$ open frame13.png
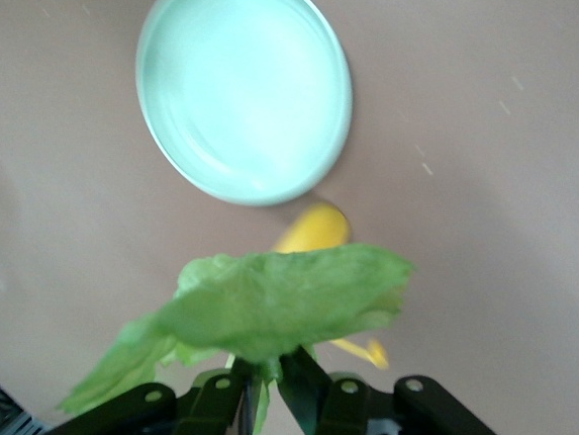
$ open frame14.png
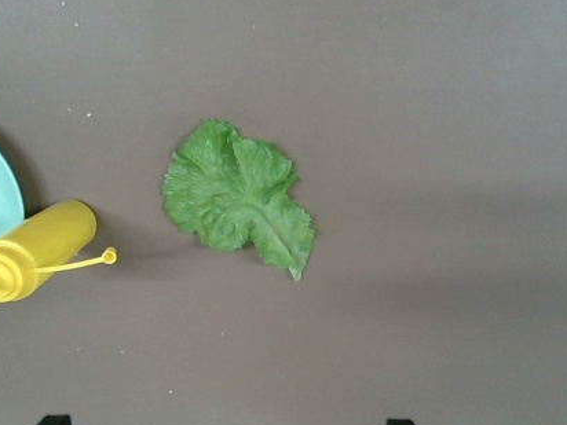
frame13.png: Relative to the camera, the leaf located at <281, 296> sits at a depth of 15cm.
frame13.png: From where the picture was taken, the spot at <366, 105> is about 34cm away.
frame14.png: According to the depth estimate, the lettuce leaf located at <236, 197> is 50cm from the camera.
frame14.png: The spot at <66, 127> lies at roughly 49cm from the camera.
